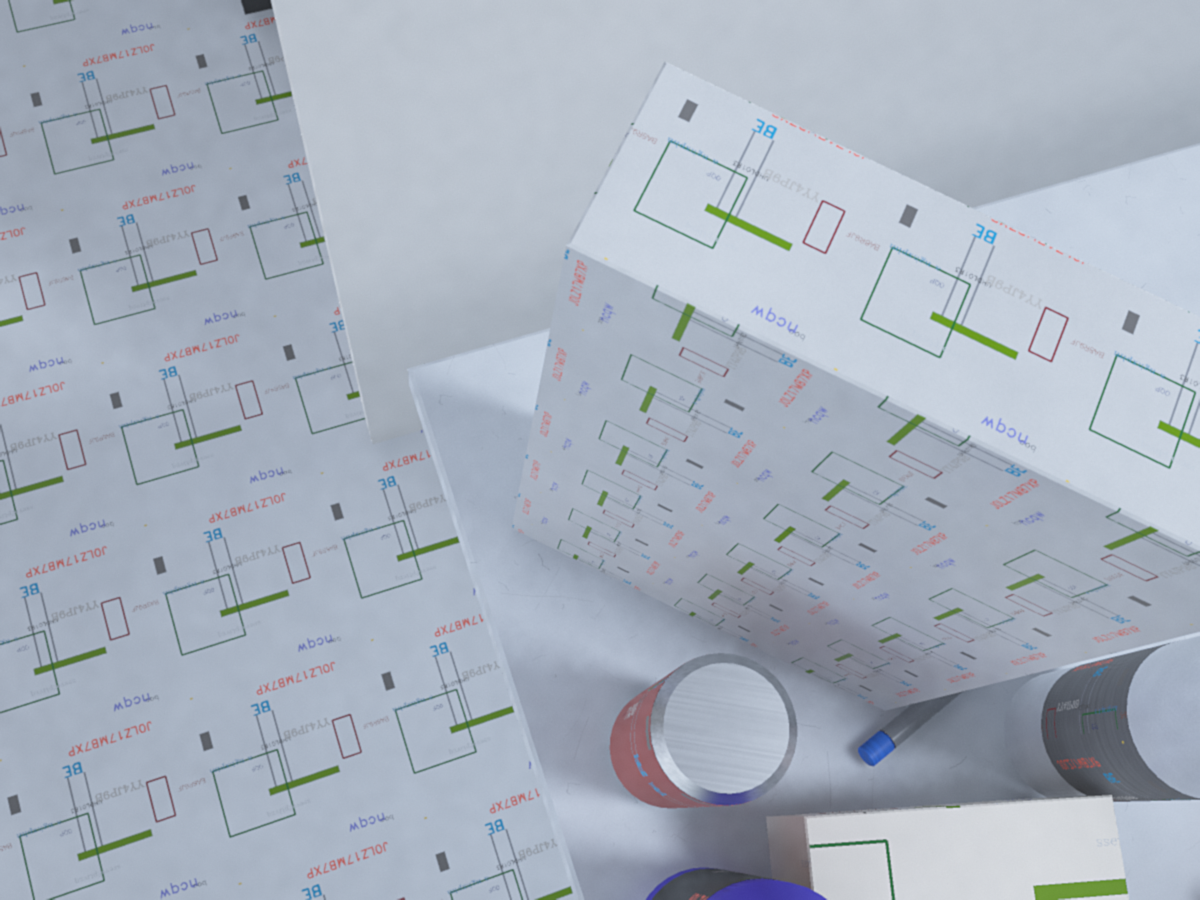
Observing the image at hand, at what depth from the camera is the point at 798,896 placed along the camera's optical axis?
43.4 cm

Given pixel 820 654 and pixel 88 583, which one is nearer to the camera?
pixel 820 654

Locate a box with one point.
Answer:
[859, 414]

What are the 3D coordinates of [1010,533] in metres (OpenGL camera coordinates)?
(0.109, -0.022, -0.340)

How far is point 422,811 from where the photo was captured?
1.23 metres

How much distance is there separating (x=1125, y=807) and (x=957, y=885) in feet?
0.43

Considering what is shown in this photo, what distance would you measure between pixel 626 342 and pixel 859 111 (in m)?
0.67

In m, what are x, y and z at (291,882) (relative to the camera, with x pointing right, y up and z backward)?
(-0.287, -0.402, -1.196)

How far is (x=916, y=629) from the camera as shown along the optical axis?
0.46 meters

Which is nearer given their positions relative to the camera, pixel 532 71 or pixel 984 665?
pixel 984 665

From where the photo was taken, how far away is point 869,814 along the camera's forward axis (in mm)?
515

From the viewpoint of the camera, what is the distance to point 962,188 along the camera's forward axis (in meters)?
1.18

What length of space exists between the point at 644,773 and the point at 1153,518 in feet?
0.81

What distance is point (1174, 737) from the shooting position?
461 mm

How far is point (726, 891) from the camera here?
44.7 centimetres

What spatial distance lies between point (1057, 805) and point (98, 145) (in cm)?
121.3

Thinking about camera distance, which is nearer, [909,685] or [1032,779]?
[909,685]

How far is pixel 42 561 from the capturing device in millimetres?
1251
